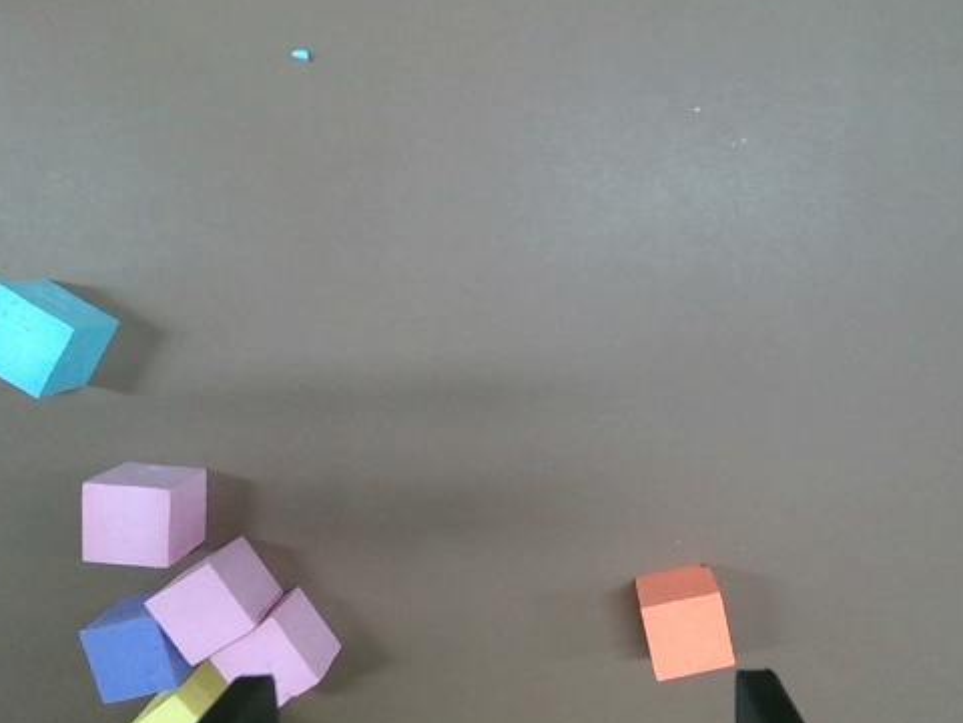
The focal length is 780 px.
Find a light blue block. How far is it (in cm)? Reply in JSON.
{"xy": [37, 334], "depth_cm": 53.1}
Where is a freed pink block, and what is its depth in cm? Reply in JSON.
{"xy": [295, 647], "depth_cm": 57.5}
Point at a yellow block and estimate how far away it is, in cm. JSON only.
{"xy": [175, 711], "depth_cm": 58.2}
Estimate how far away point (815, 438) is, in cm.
60.2
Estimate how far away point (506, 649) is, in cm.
63.6
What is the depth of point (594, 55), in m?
0.554
